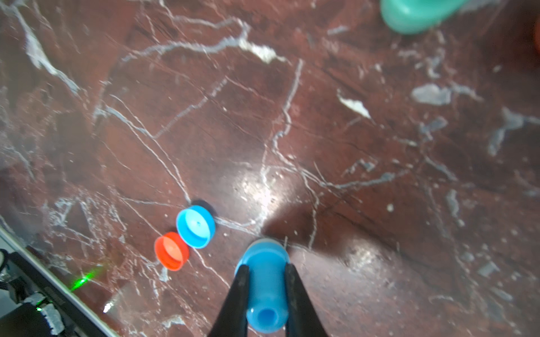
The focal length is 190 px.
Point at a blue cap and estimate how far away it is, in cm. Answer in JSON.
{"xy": [195, 225], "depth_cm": 13.4}
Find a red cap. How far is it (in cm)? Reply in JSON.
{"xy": [171, 249], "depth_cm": 14.8}
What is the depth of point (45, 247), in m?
0.233
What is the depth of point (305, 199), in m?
0.104
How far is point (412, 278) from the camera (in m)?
0.093
